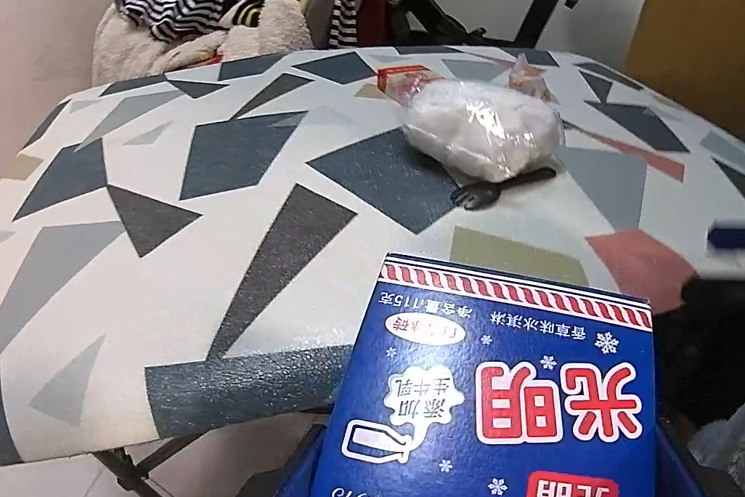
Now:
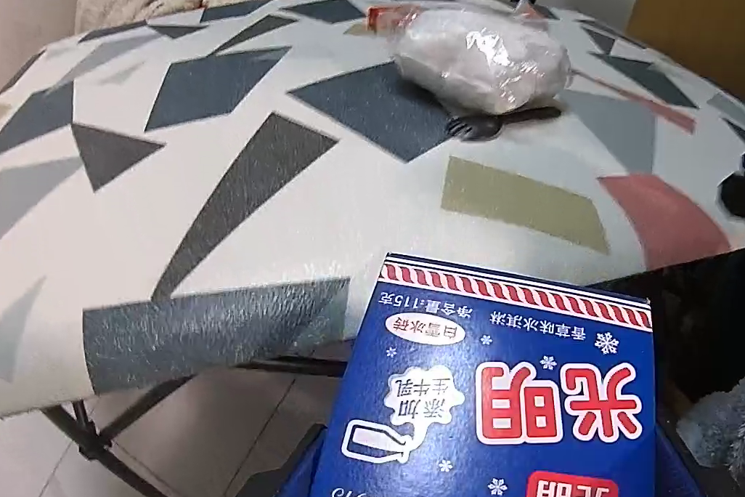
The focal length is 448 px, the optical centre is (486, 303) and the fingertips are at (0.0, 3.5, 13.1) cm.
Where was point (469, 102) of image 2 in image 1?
[471, 172]
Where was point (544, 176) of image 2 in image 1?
[537, 241]
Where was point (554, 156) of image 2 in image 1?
[547, 220]
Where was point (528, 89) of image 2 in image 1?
[523, 158]
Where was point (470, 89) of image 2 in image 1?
[472, 160]
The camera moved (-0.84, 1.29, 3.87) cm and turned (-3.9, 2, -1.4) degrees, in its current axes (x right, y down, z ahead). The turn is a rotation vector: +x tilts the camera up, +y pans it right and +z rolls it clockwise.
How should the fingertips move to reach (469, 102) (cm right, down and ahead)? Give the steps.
In image 1: (471, 172)
Lens distortion: too large to triangulate
Estimated depth ≈ 26.8 cm
Right of the camera ≈ -1.1 cm
Down from the camera ≈ -12.9 cm
Offset = (right, down, depth) - fingertips = (-1.1, -12.9, 26.8) - (0.0, 3.5, 13.1) = (-1.1, -16.4, 13.7) cm
If I closed now, would that point be between the fingertips? no
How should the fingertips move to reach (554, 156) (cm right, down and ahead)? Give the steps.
In image 1: (547, 220)
Lens distortion: too large to triangulate
Estimated depth ≈ 26.6 cm
Right of the camera ≈ 4.2 cm
Down from the camera ≈ -9.1 cm
Offset = (right, down, depth) - fingertips = (4.2, -9.1, 26.6) - (0.0, 3.5, 13.1) = (4.2, -12.6, 13.5) cm
If I closed now, would that point be between the fingertips? no
